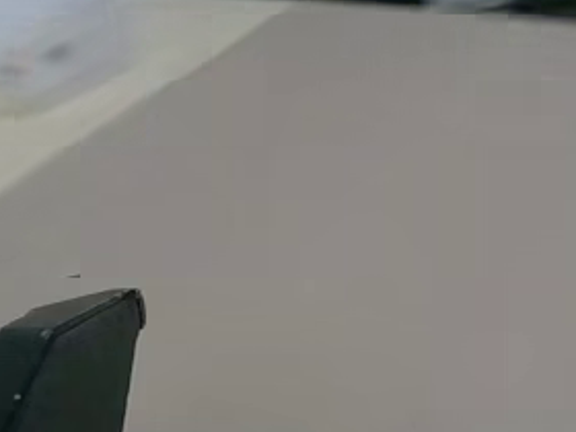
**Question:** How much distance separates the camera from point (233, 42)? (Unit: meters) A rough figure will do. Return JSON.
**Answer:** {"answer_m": 0.77}

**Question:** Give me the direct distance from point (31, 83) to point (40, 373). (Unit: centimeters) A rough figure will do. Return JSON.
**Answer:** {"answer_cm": 72}

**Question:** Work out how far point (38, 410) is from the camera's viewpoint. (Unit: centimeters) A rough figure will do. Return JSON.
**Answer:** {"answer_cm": 7}

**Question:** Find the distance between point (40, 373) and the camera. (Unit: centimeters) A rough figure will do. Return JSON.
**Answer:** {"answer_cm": 7}

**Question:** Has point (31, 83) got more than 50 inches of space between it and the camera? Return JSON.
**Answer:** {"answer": false}

